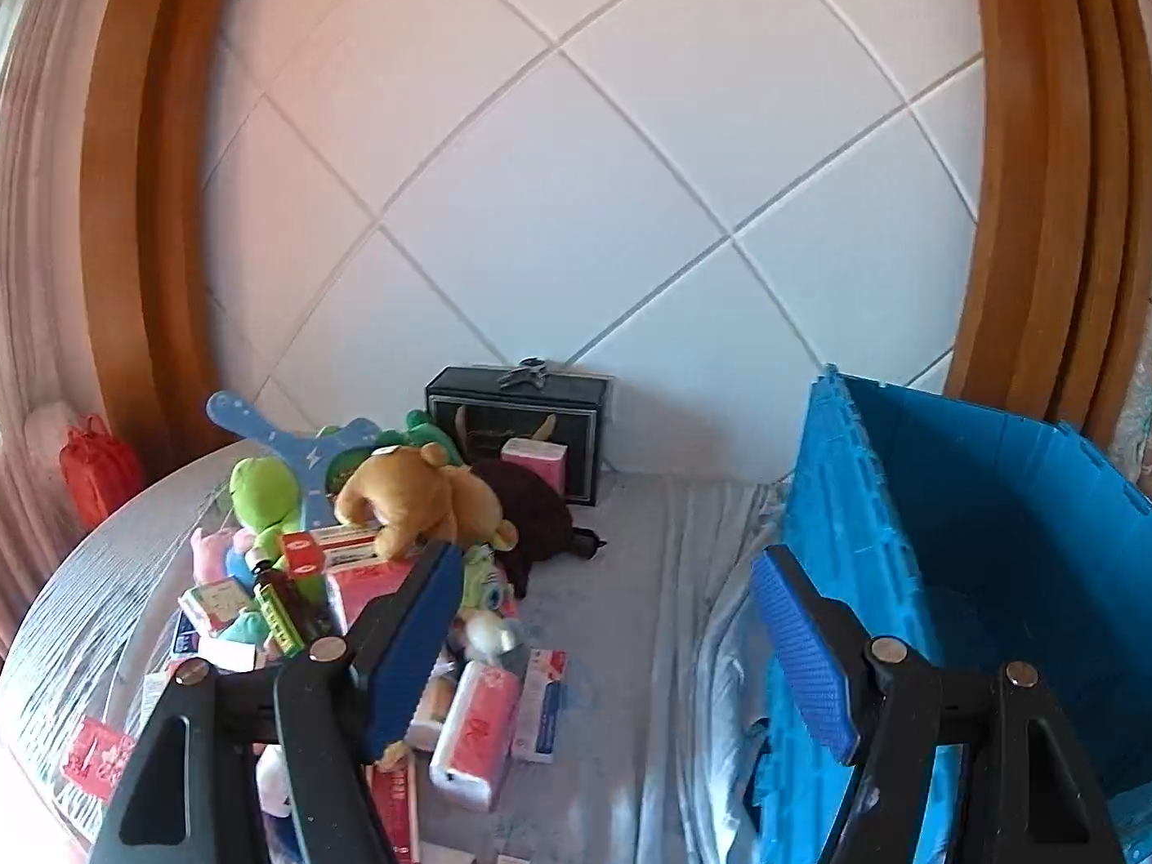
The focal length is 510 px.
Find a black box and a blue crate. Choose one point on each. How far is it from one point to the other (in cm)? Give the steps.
Black box: at (524, 421), depth ≈ 71.0 cm
Blue crate: at (1015, 519), depth ≈ 48.7 cm
Gap across the image ≈ 66.4 cm
Depth gap = 71.0 - 48.7 = 22.3 cm
Straight-line distance = √(gap across the image² + depth gap²) = √(66.4² + 22.3²) = 70.0 cm
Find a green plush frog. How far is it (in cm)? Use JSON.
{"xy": [267, 487], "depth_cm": 46.2}
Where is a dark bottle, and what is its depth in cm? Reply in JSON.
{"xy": [283, 601], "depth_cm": 37.6}
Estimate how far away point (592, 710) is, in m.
0.435
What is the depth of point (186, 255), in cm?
67.5
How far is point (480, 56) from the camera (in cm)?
62.6
